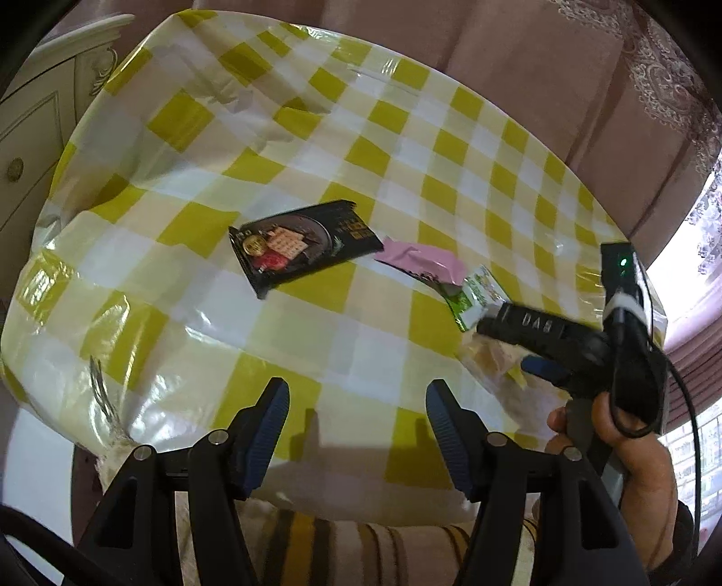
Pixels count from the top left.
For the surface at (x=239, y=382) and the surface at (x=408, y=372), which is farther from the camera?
surface at (x=408, y=372)
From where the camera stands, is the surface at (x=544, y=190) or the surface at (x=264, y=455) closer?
surface at (x=264, y=455)
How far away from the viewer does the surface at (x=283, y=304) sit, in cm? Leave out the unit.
19.4
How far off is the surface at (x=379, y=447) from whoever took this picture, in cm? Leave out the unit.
16.7
